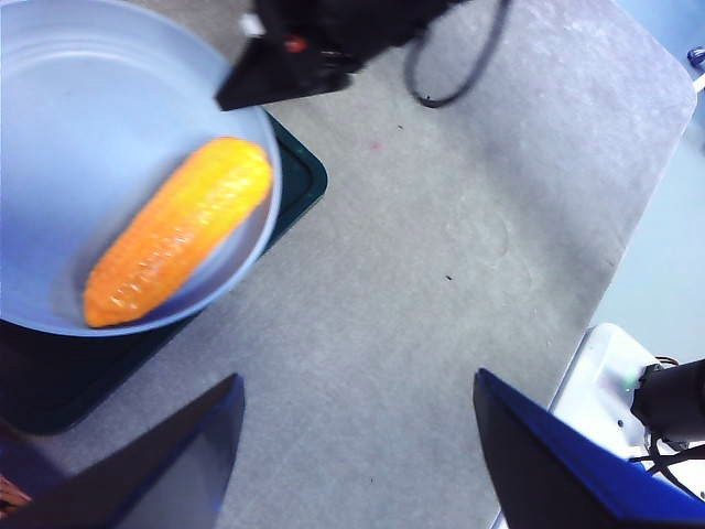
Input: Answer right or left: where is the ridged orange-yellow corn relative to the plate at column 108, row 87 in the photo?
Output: right
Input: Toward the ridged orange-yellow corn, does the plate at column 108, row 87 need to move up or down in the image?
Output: down
